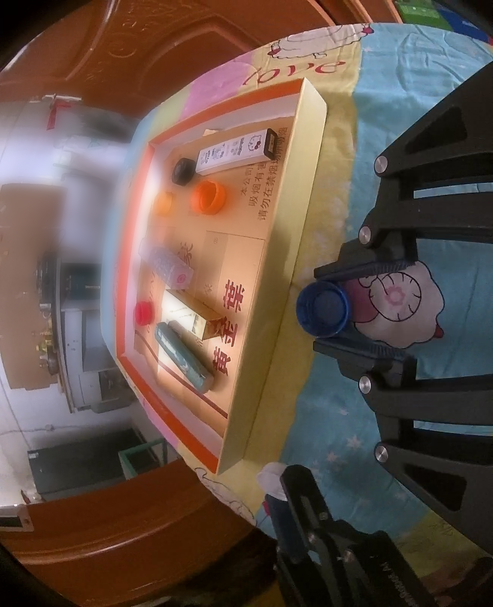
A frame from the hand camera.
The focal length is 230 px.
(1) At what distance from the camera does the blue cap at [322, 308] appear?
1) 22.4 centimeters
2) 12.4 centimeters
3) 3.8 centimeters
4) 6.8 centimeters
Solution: 2)
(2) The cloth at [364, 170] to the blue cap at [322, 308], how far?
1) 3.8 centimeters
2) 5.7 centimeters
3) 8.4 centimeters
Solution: 3)
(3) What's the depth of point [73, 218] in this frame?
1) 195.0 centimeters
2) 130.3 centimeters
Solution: 2)
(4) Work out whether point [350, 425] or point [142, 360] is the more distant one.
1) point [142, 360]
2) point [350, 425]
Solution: 1)
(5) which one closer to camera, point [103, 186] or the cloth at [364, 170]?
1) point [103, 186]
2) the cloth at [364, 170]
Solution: 2)
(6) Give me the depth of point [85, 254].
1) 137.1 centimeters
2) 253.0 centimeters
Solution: 1)
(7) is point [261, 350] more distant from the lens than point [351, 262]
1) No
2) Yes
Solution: 2)
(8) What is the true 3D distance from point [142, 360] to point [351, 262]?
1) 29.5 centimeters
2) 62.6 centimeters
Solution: 1)
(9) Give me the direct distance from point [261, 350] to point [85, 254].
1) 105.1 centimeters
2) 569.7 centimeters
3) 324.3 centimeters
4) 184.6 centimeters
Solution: 4)
